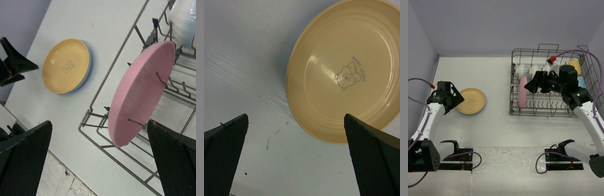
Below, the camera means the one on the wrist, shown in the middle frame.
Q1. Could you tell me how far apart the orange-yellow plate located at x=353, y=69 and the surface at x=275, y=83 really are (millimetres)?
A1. 115 mm

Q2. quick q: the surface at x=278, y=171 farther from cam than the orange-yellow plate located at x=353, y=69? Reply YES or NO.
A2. YES

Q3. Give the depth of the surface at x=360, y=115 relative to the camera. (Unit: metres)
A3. 0.260 m

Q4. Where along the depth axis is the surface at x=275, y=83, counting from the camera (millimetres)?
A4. 230 mm

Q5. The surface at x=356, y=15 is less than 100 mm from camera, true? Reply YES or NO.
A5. NO

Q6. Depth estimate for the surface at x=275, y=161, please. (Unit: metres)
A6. 0.275 m

